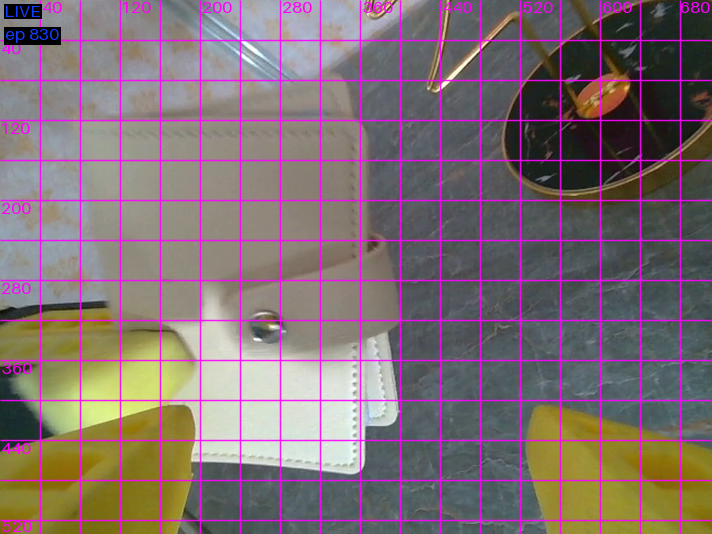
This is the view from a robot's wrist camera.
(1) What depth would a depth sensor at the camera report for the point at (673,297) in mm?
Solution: roughly 241 millimeters
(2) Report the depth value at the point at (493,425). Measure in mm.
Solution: roughly 290 millimeters
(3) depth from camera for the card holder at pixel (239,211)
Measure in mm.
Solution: roughly 113 millimeters
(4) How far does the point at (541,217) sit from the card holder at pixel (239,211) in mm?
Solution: roughly 270 millimeters
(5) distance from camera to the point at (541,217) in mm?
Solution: roughly 324 millimeters
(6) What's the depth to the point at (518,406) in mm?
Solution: roughly 282 millimeters
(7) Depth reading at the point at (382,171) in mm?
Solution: roughly 509 millimeters
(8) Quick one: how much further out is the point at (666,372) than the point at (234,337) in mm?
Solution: roughly 109 millimeters
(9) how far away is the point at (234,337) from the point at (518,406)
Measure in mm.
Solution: roughly 225 millimeters
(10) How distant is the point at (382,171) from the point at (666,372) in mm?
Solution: roughly 352 millimeters
